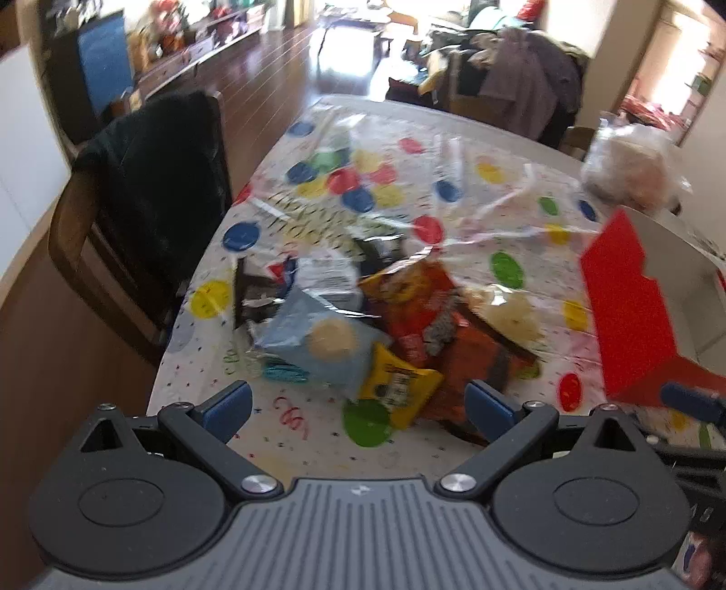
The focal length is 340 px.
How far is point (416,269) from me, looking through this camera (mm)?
270 millimeters
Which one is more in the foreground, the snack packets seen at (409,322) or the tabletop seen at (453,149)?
the snack packets
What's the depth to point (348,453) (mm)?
241 millimeters
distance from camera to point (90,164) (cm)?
34.8 centimeters
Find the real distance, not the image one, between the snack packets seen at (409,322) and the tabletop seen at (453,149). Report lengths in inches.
14.8 inches
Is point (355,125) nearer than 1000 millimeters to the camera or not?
yep
